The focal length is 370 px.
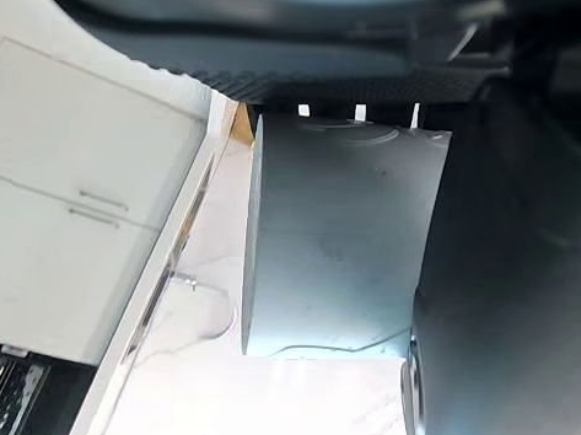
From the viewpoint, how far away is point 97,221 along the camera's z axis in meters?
1.19

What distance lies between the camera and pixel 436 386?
6.2 centimetres

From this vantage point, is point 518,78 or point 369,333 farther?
point 369,333

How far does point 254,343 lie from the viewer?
0.08 metres

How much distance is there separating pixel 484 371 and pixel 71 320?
4.204 ft

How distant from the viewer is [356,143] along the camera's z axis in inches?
3.37

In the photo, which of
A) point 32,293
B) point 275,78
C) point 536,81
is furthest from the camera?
point 32,293

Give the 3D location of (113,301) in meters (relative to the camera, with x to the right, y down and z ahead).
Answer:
(-0.498, 0.240, 1.137)

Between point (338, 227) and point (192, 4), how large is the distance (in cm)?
4.9

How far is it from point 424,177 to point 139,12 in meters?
0.06

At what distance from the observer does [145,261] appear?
117.4 centimetres

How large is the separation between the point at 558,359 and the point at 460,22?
4.7 cm

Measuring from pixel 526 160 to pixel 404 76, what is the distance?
2.9 centimetres

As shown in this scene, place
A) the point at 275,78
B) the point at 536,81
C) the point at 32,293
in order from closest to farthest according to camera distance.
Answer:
the point at 536,81 < the point at 275,78 < the point at 32,293

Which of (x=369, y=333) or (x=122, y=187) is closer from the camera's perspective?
(x=369, y=333)

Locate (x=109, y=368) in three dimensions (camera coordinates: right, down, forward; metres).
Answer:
(-0.495, 0.418, 1.107)

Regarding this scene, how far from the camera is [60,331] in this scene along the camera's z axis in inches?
44.22

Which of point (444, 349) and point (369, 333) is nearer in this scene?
point (444, 349)

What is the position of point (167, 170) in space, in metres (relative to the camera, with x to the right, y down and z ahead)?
(-0.392, -0.157, 1.262)

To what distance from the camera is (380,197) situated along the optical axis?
0.08 meters

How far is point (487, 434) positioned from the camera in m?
0.06

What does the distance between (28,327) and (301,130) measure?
50.48 inches

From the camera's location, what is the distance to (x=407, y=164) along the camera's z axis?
0.08 m
